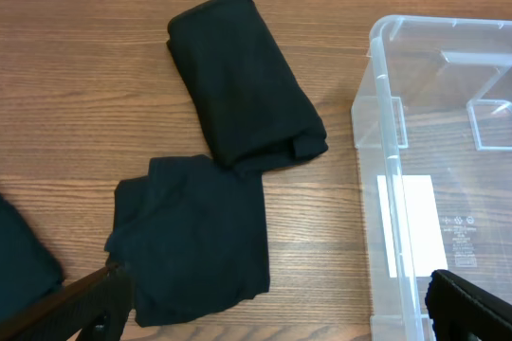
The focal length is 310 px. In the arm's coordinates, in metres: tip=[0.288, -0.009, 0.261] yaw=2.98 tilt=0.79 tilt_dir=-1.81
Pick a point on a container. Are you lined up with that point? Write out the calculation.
Container: at (451, 107)
Where the gripper would land if lowered vertically: (259, 276)
Offset right in the picture ≈ 0.267 m
Offset up in the picture ≈ 0.229 m
Picture right, in the arm's axes = (cos(yaw), sin(yaw)) = (cos(2.98), sin(2.98)) = (-0.987, 0.161)
Picture up, in the arm's axes = (-sin(yaw), cos(yaw)) = (-0.161, -0.987)
Move = offset right × picture right + offset up × picture up = 0.267 × (-0.987, 0.161) + 0.229 × (-0.161, -0.987) = (-0.300, -0.183) m
Target = tip + move = (0.288, -0.009) + (-0.300, -0.183) = (-0.012, -0.192) m
Distance to move = √((-0.300)² + (-0.183)²) = 0.351 m
Lined up (within 0.02 m)? 0.351 ≥ 0.02, so no
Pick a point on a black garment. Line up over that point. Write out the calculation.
Black garment: at (17, 269)
Where the gripper would land if lowered vertically: (259, 276)
Offset right in the picture ≈ -0.244 m
Offset up in the picture ≈ 0.004 m
Picture right, in the arm's axes = (cos(yaw), sin(yaw)) = (cos(2.98), sin(2.98)) = (-0.987, 0.161)
Picture up, in the arm's axes = (-sin(yaw), cos(yaw)) = (-0.161, -0.987)
Move = offset right × picture right + offset up × picture up = -0.244 × (-0.987, 0.161) + 0.004 × (-0.161, -0.987) = (0.240, -0.043) m
Target = tip + move = (0.288, -0.009) + (0.240, -0.043) = (0.528, -0.052) m
Distance to move = √(0.240² + (-0.043)²) = 0.244 m
Lined up before moving (within 0.02 m)? 0.244 ≥ 0.02, so no
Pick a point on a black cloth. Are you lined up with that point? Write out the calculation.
Black cloth: at (264, 131)
Where the gripper would land if lowered vertically: (259, 276)
Offset right in the picture ≈ 0.000 m
Offset up in the picture ≈ 0.152 m
Picture right, in the arm's axes = (cos(yaw), sin(yaw)) = (cos(2.98), sin(2.98)) = (-0.987, 0.161)
Picture up, in the arm's axes = (-sin(yaw), cos(yaw)) = (-0.161, -0.987)
Move = offset right × picture right + offset up × picture up = 0.000 × (-0.987, 0.161) + 0.152 × (-0.161, -0.987) = (-0.024, -0.150) m
Target = tip + move = (0.288, -0.009) + (-0.024, -0.150) = (0.264, -0.159) m
Distance to move = √((-0.024)² + (-0.150)²) = 0.152 m
Lined up (within 0.02 m)? 0.152 ≥ 0.02, so no
